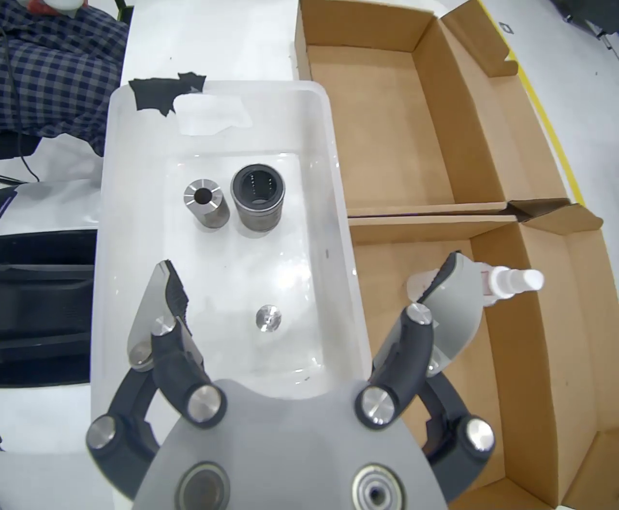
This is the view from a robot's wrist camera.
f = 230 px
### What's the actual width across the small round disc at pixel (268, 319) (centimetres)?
2.8 centimetres

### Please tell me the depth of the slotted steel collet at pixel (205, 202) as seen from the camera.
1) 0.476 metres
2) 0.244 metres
2

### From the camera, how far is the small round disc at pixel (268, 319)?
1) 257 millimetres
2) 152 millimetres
1

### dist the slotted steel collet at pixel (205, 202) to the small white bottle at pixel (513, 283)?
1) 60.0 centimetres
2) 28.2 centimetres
2

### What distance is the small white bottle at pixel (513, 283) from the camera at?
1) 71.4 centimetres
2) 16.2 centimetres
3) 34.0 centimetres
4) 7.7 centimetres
2

